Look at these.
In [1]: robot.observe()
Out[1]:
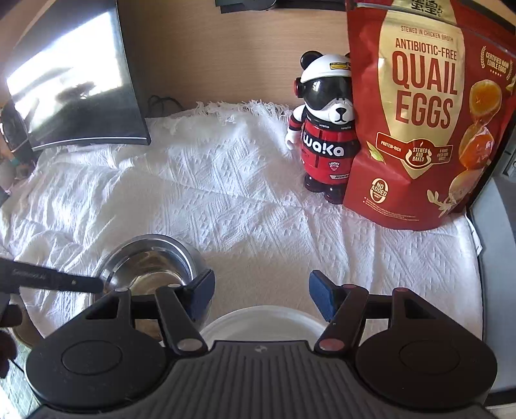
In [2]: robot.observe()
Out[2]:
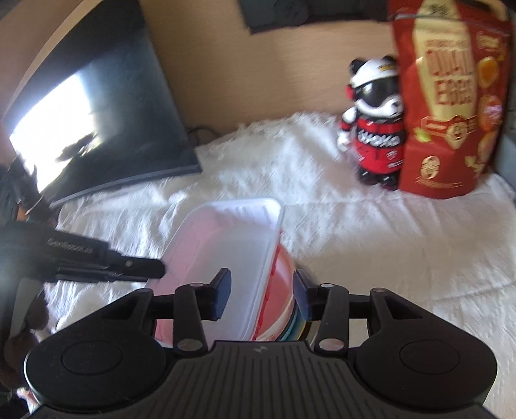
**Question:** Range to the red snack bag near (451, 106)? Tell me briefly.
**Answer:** About 230 millimeters from the camera.

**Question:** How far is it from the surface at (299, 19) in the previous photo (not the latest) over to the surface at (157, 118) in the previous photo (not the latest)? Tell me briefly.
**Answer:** Just about 358 millimeters.

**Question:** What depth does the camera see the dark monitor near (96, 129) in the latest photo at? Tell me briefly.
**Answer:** About 429 millimeters from the camera.

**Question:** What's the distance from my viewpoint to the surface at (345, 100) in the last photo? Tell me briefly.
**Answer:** Depth: 418 millimeters.

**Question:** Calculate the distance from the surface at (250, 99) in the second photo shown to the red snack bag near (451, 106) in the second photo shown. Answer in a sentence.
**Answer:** It's about 383 millimeters.

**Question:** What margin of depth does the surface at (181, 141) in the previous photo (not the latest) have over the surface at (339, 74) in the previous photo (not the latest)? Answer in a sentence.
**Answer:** It's 240 millimeters farther away.

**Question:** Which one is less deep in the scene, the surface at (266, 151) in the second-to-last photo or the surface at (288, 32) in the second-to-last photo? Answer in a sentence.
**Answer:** The nearer one is the surface at (288, 32) in the second-to-last photo.

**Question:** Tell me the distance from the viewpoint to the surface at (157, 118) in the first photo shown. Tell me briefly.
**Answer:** 467 millimeters.

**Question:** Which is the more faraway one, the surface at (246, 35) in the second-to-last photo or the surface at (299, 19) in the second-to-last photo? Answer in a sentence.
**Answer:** The surface at (246, 35) in the second-to-last photo is deeper.

